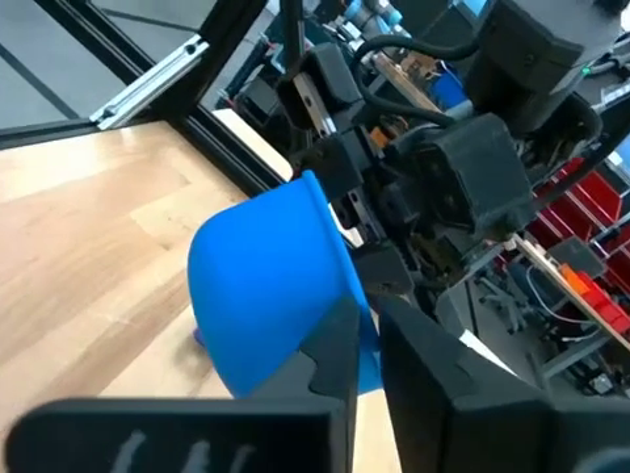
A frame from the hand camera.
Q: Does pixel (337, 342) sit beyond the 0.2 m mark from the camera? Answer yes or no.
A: no
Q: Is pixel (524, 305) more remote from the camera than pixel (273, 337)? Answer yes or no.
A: yes
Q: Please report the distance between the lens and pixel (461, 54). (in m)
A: 0.24 m
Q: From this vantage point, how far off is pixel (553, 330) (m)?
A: 3.67 m
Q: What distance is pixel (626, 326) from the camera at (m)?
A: 2.89 m
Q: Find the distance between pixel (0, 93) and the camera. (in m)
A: 1.58 m
